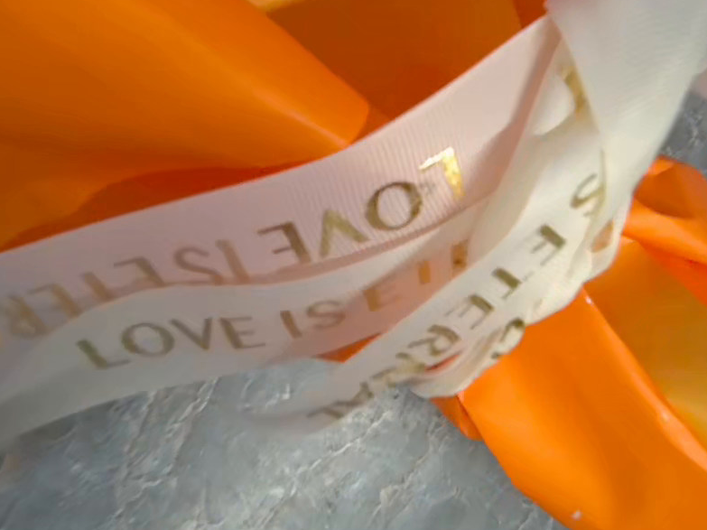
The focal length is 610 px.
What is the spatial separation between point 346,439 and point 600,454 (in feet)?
0.229

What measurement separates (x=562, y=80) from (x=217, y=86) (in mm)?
53

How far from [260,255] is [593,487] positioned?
0.096m

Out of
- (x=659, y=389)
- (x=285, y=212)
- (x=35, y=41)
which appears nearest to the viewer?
(x=35, y=41)

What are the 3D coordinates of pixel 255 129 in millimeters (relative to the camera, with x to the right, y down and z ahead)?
(-13, -18, 87)

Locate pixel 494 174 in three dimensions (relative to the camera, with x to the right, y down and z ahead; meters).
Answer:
(0.024, -0.014, 0.099)

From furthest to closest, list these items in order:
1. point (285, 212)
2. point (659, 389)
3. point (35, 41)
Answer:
point (659, 389) > point (285, 212) > point (35, 41)

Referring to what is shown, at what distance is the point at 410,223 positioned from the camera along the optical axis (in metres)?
0.099

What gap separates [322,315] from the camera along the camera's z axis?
11.0 cm

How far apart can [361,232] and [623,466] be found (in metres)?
0.086

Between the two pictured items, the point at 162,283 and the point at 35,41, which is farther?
the point at 162,283

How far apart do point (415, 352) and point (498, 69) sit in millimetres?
50

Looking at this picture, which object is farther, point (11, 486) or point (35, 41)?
point (11, 486)

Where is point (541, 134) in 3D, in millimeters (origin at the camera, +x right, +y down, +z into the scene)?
(30, -20, 95)

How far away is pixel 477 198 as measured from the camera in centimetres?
10.0

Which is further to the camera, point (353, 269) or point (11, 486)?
point (11, 486)

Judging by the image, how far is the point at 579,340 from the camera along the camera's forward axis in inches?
5.00

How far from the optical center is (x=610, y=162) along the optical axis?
9.6 centimetres

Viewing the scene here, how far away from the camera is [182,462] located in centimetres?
16.0

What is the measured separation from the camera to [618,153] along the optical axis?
95mm

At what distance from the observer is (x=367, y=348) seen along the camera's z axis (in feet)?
0.369

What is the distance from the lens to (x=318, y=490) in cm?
17.3
